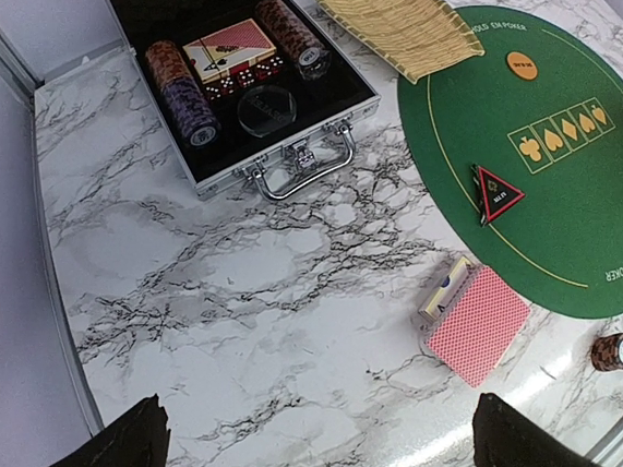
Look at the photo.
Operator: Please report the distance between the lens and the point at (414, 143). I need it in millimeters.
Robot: 372mm.
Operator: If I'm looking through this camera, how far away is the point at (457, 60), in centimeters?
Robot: 38.1cm.
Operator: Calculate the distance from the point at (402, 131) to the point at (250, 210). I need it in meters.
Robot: 0.181m.
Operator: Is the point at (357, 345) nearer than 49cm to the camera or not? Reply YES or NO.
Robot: YES.
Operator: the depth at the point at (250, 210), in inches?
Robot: 13.5in.
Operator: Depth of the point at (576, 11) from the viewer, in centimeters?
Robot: 49.9cm.
